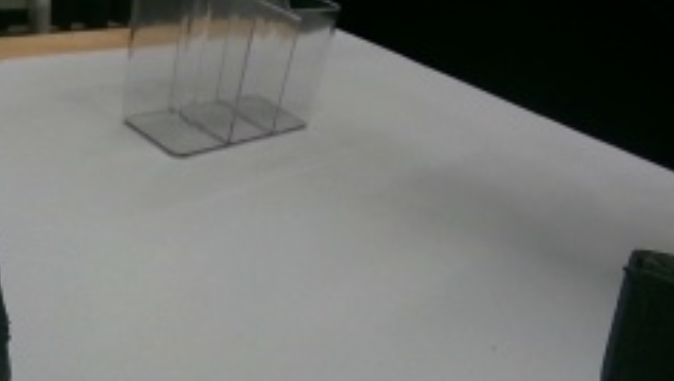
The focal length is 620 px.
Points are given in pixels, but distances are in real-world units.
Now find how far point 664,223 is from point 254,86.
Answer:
~0.309 meters.
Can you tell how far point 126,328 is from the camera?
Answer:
~0.231 meters.
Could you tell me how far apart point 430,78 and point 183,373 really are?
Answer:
~0.486 meters.
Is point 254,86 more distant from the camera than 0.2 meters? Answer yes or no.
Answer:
Yes.
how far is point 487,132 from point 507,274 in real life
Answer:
~0.220 meters.
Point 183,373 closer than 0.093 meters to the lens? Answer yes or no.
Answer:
No.
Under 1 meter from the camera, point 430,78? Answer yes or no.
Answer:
Yes.
